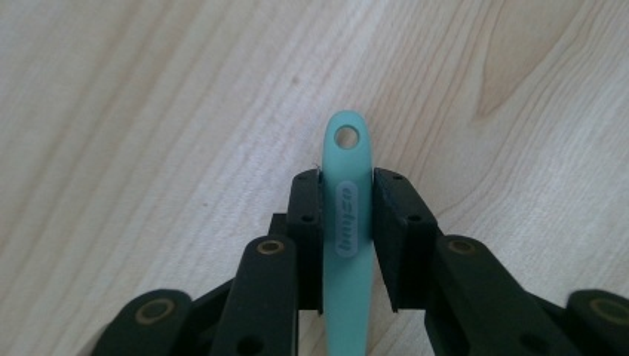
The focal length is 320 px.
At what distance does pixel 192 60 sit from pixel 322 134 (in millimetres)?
56

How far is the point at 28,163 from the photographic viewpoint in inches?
4.83

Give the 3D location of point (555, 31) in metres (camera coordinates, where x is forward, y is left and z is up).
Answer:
(0.115, -0.087, 0.053)

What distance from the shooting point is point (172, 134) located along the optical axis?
120 millimetres

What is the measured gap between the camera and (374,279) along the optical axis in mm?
101

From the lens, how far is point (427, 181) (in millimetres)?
118

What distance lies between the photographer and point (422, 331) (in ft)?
0.390

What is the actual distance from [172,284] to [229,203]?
38 mm

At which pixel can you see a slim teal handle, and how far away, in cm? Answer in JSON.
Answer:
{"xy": [349, 245], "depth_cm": 9.5}

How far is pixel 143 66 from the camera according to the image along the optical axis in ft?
0.395

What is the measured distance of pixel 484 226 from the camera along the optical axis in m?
0.117

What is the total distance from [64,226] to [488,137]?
0.163 m

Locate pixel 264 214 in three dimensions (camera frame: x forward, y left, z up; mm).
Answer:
(120, 19, -13)

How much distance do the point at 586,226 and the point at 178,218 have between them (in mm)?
150

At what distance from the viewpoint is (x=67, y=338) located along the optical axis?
0.406ft
